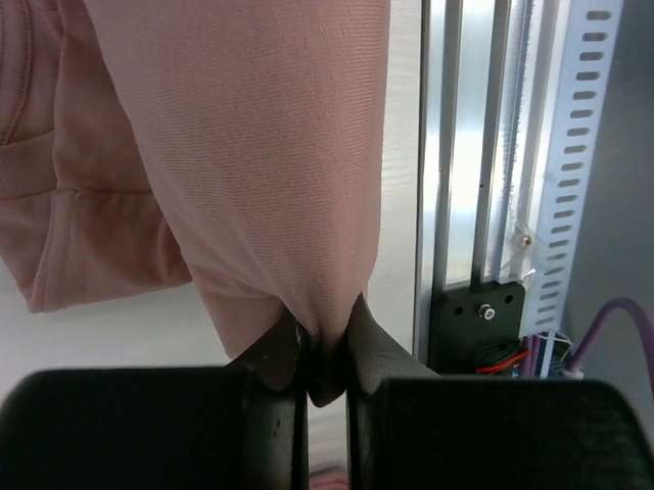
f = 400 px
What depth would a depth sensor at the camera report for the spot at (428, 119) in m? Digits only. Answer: 0.224
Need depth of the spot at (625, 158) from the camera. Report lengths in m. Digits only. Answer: 0.276
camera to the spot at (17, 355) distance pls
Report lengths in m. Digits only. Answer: 0.198
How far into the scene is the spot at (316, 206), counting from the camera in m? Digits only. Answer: 0.095
